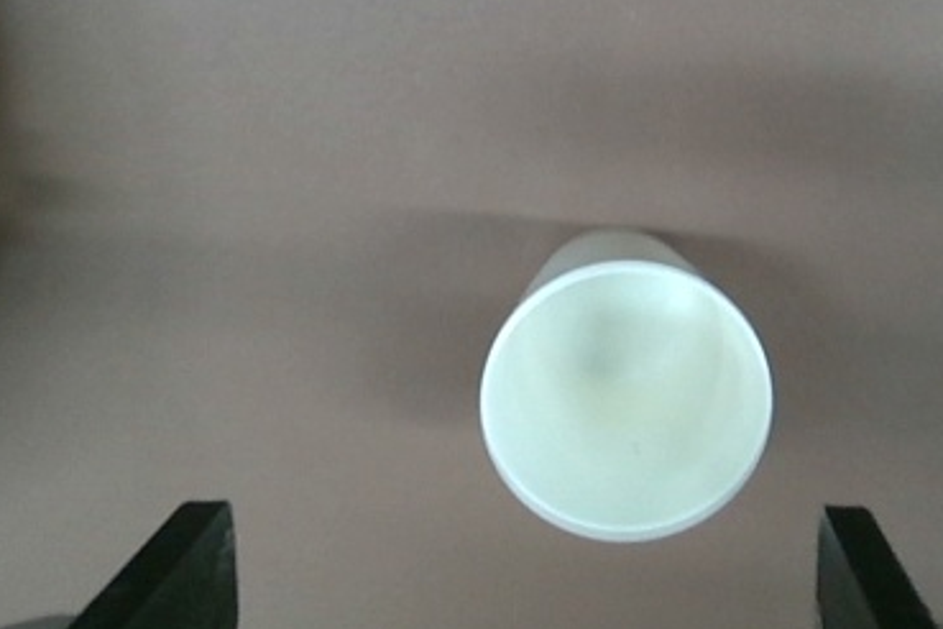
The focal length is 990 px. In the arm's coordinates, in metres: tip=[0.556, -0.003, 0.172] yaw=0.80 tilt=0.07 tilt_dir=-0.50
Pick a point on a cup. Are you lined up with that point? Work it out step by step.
Cup: at (658, 364)
Going straight down, the gripper lands at: (548, 287)
Offset right in the picture ≈ 0.037 m
Offset up in the picture ≈ -0.028 m
Picture right, in the arm's axes = (cos(yaw), sin(yaw)) = (cos(0.80), sin(0.80)) = (0.697, 0.717)
Picture up, in the arm's axes = (-sin(yaw), cos(yaw)) = (-0.717, 0.697)
Move = offset right · picture right + offset up · picture up = 0.037 · (0.697, 0.717) + (-0.028) · (-0.717, 0.697) = (0.046, 0.007) m
Goal = tip + move = (0.556, -0.003) + (0.046, 0.007) = (0.602, 0.004) m
Distance to move = √(0.046² + 0.007²) = 0.047 m
Lined up (within 0.02 m)? 0.047 ≥ 0.02, so no
